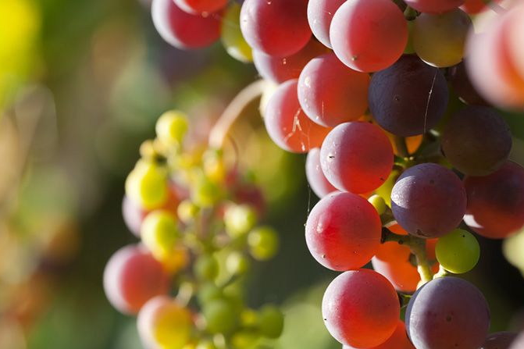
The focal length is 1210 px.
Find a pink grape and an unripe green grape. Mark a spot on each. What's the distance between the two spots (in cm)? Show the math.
Pink grape: pixel (343, 231), depth ≈ 21.8 cm
Unripe green grape: pixel (147, 185), depth ≈ 28.9 cm
Difference across the image ≈ 4.0 cm
Depth difference = 28.9 − 21.8 = 7.1 cm
Distance = √(difference across the image² + depth difference²) = √(4.0² + 7.1²) = 8.1 cm
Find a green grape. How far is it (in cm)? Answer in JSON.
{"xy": [440, 37], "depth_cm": 21.5}
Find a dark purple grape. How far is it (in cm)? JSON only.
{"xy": [447, 319], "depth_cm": 21.0}
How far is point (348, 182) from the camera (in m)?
0.223
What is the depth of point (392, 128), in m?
0.222
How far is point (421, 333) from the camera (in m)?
0.213
